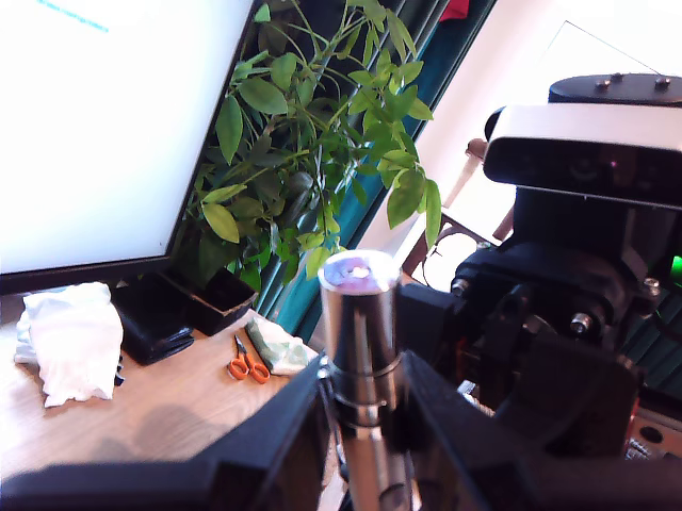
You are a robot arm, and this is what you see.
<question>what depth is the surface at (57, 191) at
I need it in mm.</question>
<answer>336mm</answer>
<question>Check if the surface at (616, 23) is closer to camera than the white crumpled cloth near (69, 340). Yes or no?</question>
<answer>No</answer>
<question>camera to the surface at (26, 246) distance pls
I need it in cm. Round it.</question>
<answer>34cm</answer>
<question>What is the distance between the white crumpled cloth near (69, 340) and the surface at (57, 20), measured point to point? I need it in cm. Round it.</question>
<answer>29cm</answer>
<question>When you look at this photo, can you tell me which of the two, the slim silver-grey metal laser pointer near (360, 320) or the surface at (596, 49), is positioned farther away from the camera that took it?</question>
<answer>The surface at (596, 49)</answer>
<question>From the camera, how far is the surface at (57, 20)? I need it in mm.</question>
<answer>281mm</answer>
